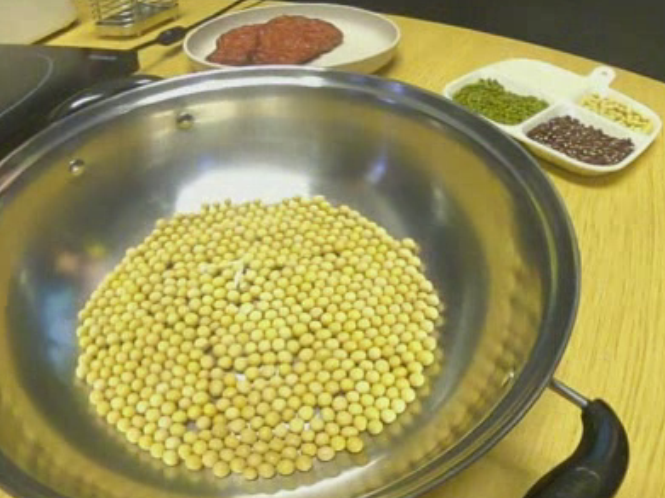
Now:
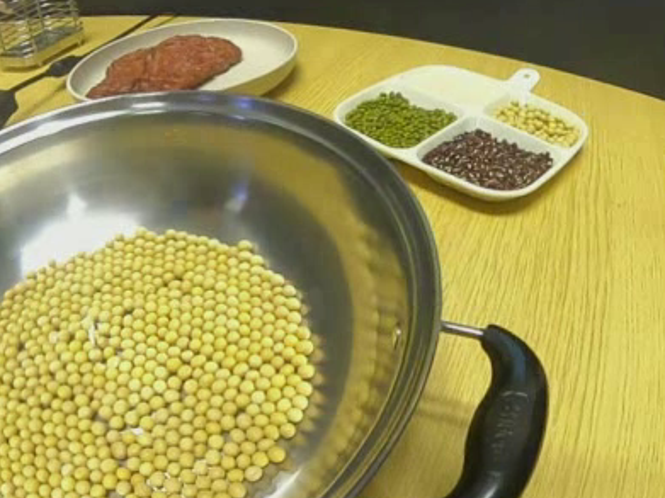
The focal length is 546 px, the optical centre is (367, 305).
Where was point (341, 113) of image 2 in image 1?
[449, 94]
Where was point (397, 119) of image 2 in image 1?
[496, 102]
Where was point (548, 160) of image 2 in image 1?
[630, 145]
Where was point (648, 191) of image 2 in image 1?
out of view
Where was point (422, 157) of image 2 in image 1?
[526, 134]
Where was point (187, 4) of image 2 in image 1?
out of view
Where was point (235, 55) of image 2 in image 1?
[337, 37]
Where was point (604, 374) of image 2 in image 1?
out of view
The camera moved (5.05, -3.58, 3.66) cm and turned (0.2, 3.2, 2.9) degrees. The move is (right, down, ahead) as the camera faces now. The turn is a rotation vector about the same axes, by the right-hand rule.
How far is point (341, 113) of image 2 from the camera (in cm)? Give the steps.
Same point in image 1: (449, 94)
Lens distortion: too large to triangulate
Depth by eye ~ 37.2 cm
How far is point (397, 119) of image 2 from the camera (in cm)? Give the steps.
Same point in image 1: (496, 102)
Lens distortion: too large to triangulate
Depth by eye ~ 37.4 cm
